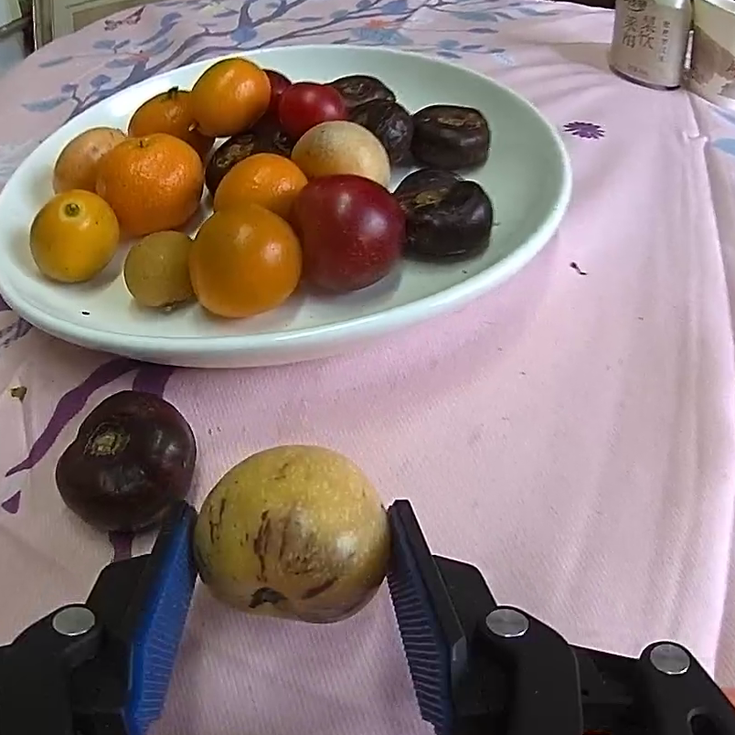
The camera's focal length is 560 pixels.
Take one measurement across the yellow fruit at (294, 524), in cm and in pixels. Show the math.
Real size ≈ 3.5 cm
Edges: (282, 618), (306, 445)
Apparent size = √((306 - 282)² + (618 - 445)²) = 175 px
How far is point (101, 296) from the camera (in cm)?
21.3
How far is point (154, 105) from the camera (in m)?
0.250
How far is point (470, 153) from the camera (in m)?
0.232
